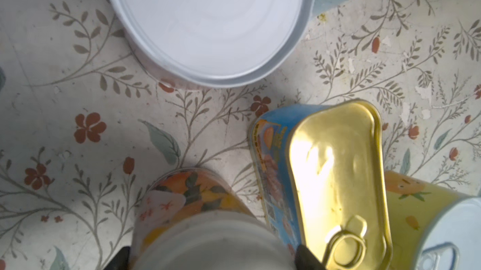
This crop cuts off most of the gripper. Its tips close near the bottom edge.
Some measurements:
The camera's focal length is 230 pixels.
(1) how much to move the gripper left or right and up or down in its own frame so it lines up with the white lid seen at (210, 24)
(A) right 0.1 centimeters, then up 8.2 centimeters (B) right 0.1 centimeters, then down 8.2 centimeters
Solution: A
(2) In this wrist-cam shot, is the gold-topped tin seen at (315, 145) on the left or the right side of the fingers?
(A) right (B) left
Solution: A
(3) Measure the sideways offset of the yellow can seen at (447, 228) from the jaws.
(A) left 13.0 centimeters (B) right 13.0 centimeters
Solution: B
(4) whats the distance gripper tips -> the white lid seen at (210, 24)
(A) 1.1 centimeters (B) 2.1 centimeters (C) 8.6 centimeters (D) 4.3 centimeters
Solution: C
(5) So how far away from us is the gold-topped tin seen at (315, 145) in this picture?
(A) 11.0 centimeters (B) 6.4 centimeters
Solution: A
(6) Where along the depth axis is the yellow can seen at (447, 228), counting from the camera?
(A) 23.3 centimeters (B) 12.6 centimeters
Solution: B
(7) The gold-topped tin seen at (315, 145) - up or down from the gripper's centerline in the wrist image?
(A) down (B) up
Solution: B
